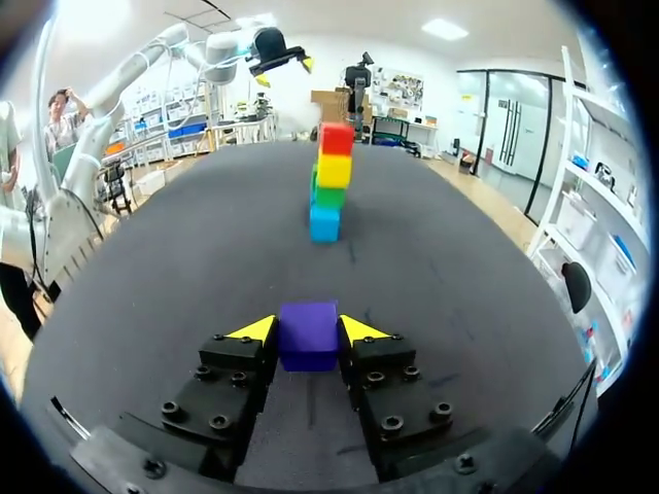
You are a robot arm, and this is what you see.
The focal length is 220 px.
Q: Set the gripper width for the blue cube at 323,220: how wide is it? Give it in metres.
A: 0.03 metres
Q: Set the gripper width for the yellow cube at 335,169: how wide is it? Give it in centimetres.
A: 3 centimetres
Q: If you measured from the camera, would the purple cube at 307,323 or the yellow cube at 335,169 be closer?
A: the purple cube
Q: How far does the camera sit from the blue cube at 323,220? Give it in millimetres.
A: 229 millimetres
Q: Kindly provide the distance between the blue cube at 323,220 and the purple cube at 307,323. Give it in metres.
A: 0.14 metres
